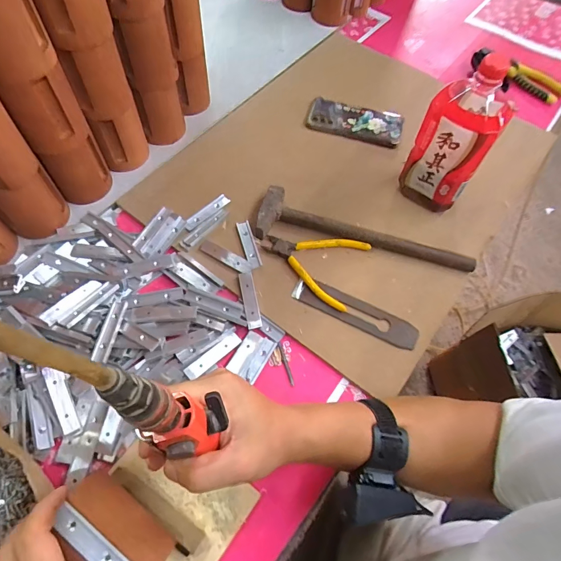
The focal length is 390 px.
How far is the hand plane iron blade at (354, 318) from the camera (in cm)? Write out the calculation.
Edges: (296, 284), (417, 342)
Real size across the view ≈ 18.0 cm
Size in pixels = √((417 - 296)² + (342 - 284)²) = 134 px
Depth = focal length · real size / size in pixels = 390 · 18.0 / 134 = 52.4 cm
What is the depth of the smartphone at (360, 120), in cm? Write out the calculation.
Edges: (307, 111), (402, 133)
Real size across the view ≈ 17.1 cm
Size in pixels = √((402 - 307)² + (133 - 111)²) = 98 px
Depth = focal length · real size / size in pixels = 390 · 17.1 / 98 = 68.1 cm
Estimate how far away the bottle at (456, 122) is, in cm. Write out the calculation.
Edges: (507, 57), (411, 199)
Real size across the view ≈ 23.6 cm
Size in pixels = √((507 - 411)² + (199 - 57)²) = 171 px
Depth = focal length · real size / size in pixels = 390 · 23.6 / 171 = 53.8 cm
